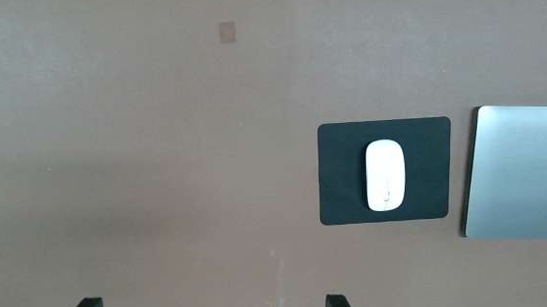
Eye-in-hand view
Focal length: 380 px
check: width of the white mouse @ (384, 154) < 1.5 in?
no

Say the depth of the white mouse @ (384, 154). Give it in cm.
roughly 56.7 cm

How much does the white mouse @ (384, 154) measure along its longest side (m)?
roughly 0.109 m

